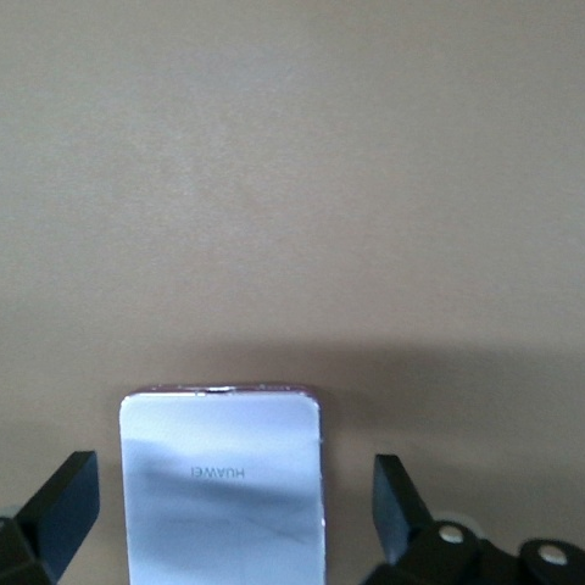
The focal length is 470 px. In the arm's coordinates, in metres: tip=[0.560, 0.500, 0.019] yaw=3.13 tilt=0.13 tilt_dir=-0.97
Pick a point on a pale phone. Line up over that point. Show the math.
Pale phone: at (221, 484)
Going straight down, the gripper lands at: (243, 457)
Offset right in the picture: about -0.009 m
Offset up in the picture: about -0.011 m
Picture right, in the arm's axes = (cos(yaw), sin(yaw)) = (cos(3.13), sin(3.13)) = (-1.000, 0.012)
Picture up, in the arm's axes = (-sin(yaw), cos(yaw)) = (-0.012, -1.000)
Move = offset right * picture right + offset up * picture up = -0.009 * (-1.000, 0.012) + (-0.011) * (-0.012, -1.000) = (0.009, 0.011) m
Goal = tip + move = (0.560, 0.500) + (0.009, 0.011) = (0.569, 0.511) m
Distance to move = sqrt(0.009^2 + 0.011^2) = 0.014 m
Lined up before the move (within 0.02 m)? 0.014 < 0.02, so yes
